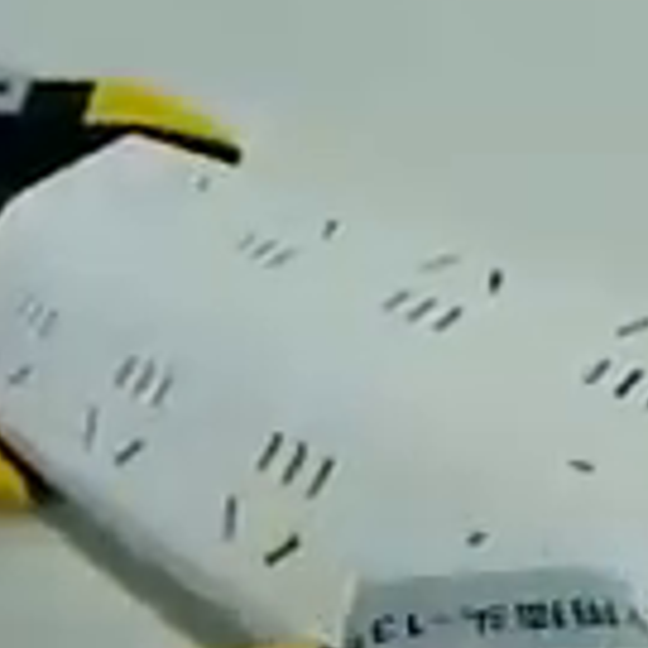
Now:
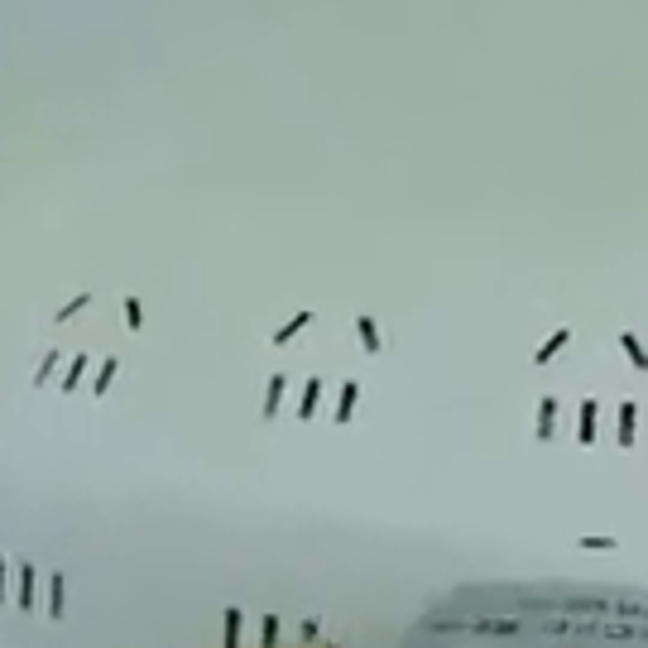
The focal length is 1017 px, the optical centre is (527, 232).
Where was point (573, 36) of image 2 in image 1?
out of view
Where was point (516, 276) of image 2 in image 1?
out of view
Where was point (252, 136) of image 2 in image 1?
[497, 125]
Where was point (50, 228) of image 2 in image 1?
[318, 173]
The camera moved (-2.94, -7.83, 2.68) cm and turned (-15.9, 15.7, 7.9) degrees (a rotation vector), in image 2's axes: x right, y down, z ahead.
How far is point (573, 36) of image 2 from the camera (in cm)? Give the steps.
Same point in image 1: out of view, so can't triangulate
Depth by eye ≈ 23.8 cm
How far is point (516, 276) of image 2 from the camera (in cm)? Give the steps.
Same point in image 1: out of view, so can't triangulate
Depth by eye ≈ 20.8 cm
